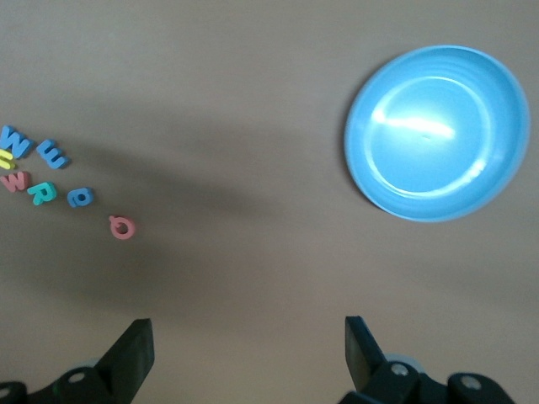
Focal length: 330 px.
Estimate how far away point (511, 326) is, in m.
0.44
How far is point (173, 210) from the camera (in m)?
0.44
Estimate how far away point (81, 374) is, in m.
0.10
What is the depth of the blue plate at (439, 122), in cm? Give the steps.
True size ≈ 19.7 cm
Opposite edges: (427, 221), (446, 45)
Size in the image = √((446 - 427)² + (221 - 45)²) = 177 px
Distance = focal length × true size / size in the image = 330 × 19.7 / 177 = 36.7 cm
